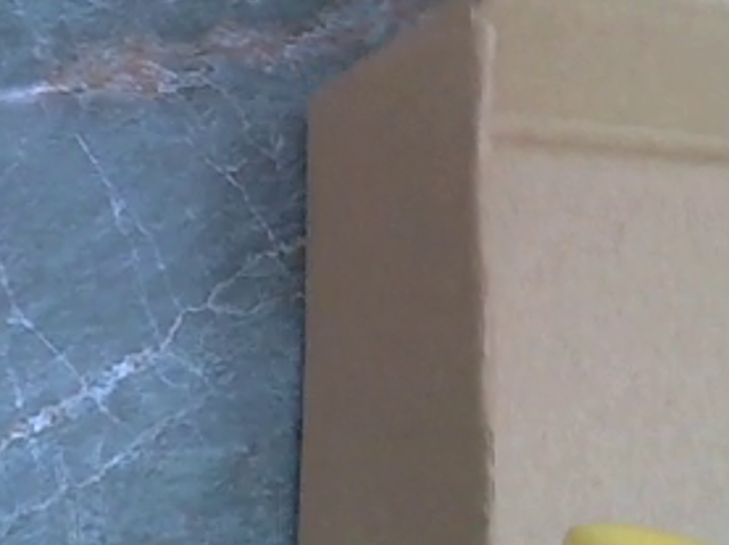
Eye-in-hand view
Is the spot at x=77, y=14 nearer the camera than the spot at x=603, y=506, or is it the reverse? the spot at x=77, y=14
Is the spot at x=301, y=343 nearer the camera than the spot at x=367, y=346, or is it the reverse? the spot at x=367, y=346
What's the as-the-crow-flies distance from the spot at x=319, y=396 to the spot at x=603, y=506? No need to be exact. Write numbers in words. seven centimetres
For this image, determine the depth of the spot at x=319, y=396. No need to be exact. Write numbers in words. seventeen centimetres
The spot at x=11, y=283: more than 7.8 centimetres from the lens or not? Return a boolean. true
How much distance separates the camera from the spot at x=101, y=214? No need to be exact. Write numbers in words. seventeen centimetres
